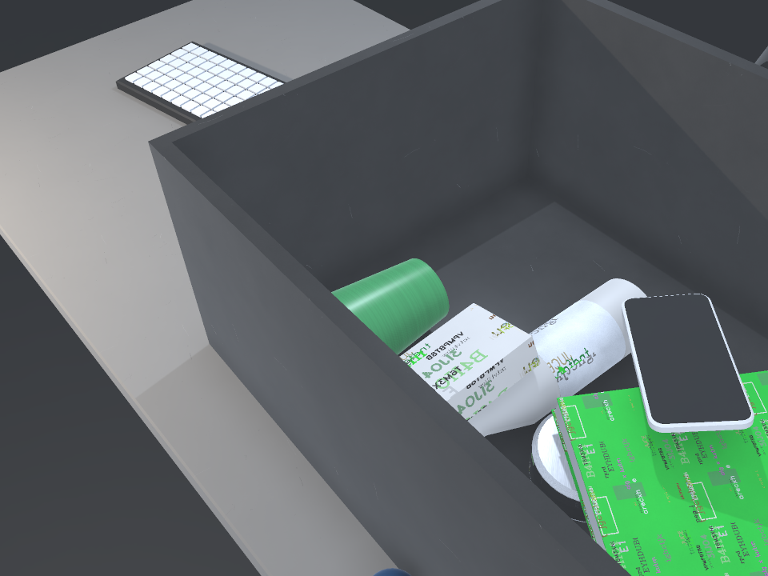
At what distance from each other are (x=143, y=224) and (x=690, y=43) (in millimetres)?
559

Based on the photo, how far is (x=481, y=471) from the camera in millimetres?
382

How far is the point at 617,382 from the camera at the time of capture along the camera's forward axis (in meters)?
0.681

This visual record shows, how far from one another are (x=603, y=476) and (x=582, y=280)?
256 millimetres

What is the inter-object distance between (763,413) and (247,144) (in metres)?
0.431

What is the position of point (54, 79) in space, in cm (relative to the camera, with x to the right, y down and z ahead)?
(-44.2, -27.9, 109.2)

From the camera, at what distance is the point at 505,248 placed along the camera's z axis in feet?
2.644

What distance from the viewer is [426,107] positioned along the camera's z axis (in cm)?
72.8

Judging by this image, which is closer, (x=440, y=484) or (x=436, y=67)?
(x=440, y=484)

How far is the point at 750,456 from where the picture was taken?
0.570 m

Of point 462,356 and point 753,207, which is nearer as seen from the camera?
point 462,356

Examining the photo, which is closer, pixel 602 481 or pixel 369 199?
pixel 602 481

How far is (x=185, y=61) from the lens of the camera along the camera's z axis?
1.079 meters

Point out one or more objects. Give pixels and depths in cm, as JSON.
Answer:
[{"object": "phone", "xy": [685, 365], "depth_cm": 59.0}]

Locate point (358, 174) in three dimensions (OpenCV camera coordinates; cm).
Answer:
(-2.3, -10.0, 72.1)

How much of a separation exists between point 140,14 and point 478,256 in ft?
7.790

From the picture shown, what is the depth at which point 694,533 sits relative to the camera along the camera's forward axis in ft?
1.756

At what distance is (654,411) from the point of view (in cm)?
55.9
